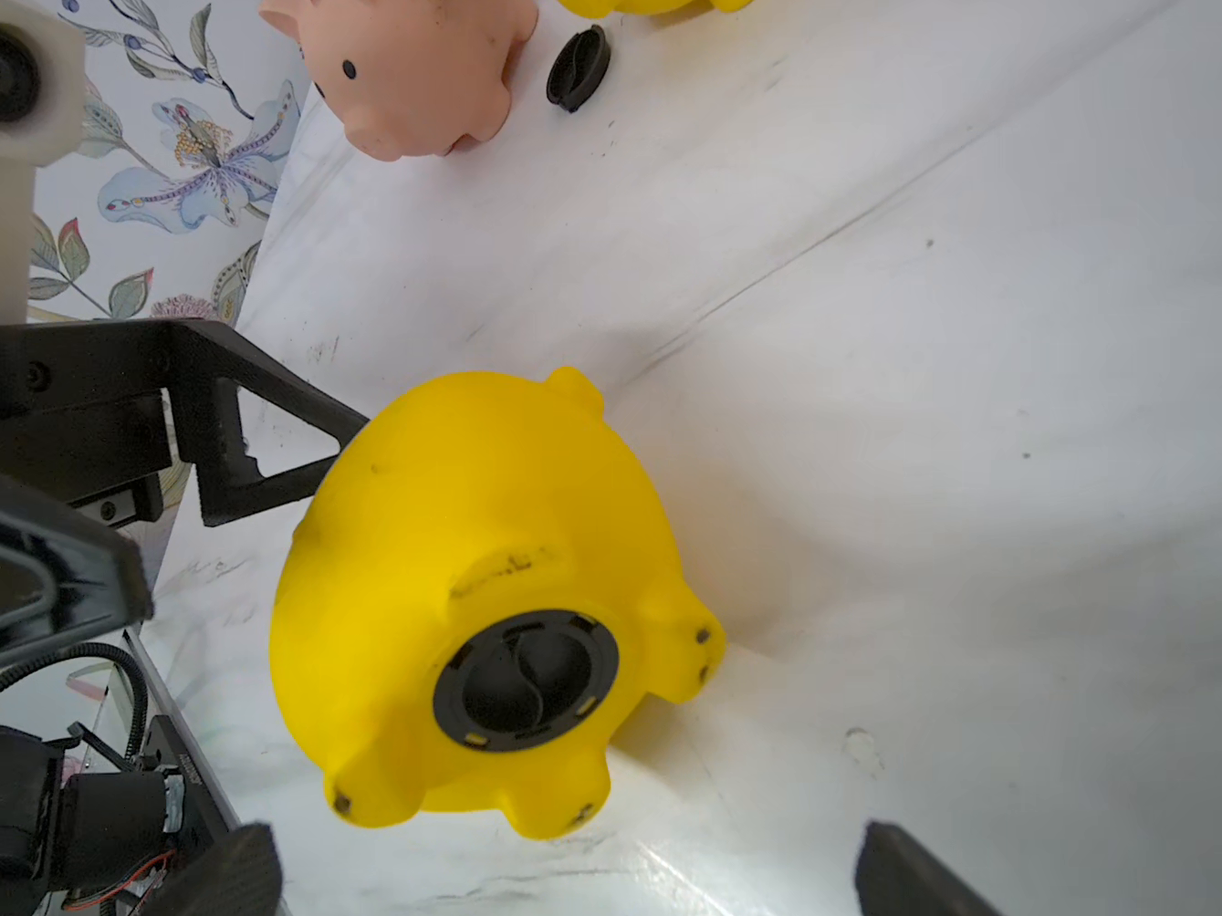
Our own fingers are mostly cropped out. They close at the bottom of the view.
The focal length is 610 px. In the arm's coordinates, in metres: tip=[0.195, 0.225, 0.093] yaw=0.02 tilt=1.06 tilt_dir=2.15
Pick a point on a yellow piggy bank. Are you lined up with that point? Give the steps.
Yellow piggy bank: at (487, 610)
Spot straight below the gripper: (795, 834)
Gap right in the picture ≈ -0.020 m
Gap up in the picture ≈ 0.041 m
Picture right, in the arm's axes = (cos(yaw), sin(yaw)) = (cos(0.02), sin(0.02)) = (1.000, 0.020)
Picture up, in the arm's axes = (-sin(yaw), cos(yaw)) = (-0.020, 1.000)
Move = gap right × picture right + gap up × picture up = -0.020 × (1.000, 0.020) + 0.041 × (-0.020, 1.000) = (-0.021, 0.041) m
Goal = tip + move = (0.195, 0.225) + (-0.021, 0.041) = (0.174, 0.266) m
Distance to move = √((-0.021)² + 0.041²) = 0.046 m
Lined up (within 0.02 m)? 0.046 ≥ 0.02, so no
